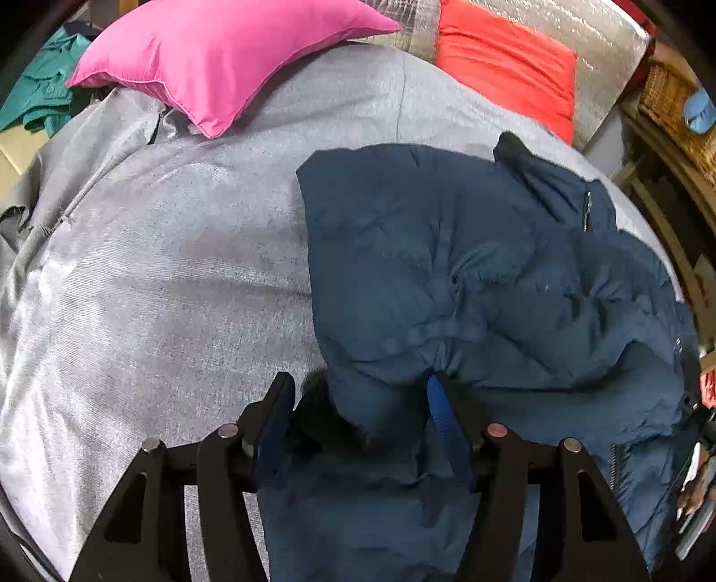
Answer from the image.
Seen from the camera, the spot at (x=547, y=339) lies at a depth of 10.3 cm.
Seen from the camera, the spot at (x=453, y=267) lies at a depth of 12.3 cm.
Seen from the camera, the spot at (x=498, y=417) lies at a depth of 9.8 cm.
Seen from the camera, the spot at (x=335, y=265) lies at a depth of 12.1 cm.
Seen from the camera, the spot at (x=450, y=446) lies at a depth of 8.0 cm.
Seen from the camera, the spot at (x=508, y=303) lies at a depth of 11.4 cm.
